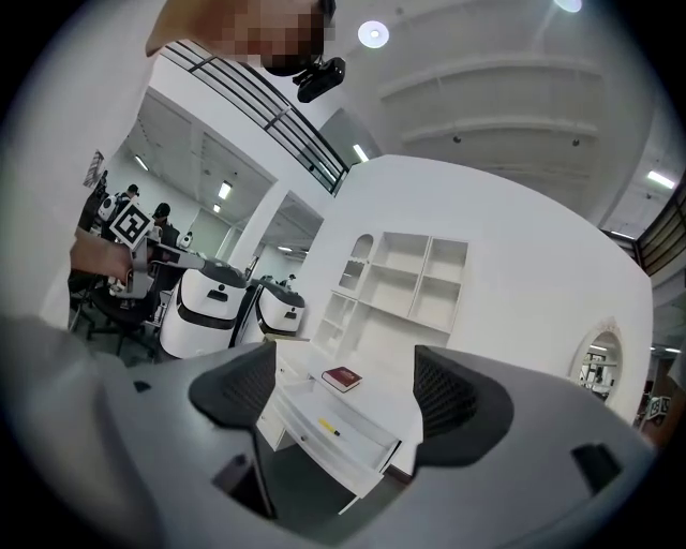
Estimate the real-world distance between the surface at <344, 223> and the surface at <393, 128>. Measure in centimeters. Approximately 395 centimeters.
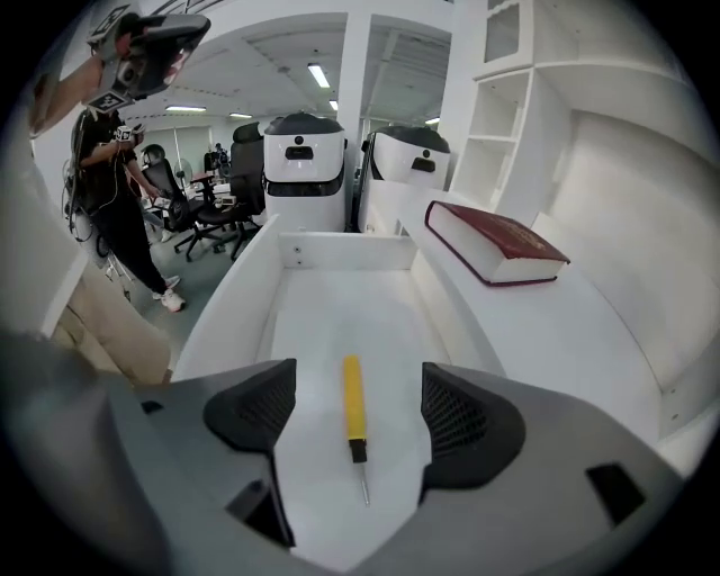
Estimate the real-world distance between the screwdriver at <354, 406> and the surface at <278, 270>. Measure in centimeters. Approximately 27 centimeters.
